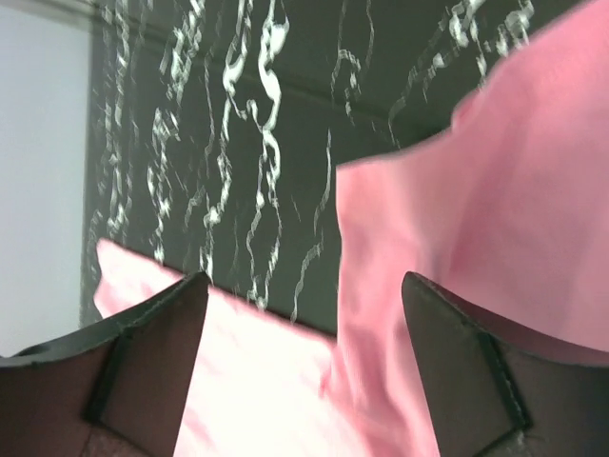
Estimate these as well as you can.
With respect to the fingers, the pink cloth at (493, 208) is located on the right.
Relative to the camera, the pink cloth at (493, 208) sits at a depth of 13.9cm.
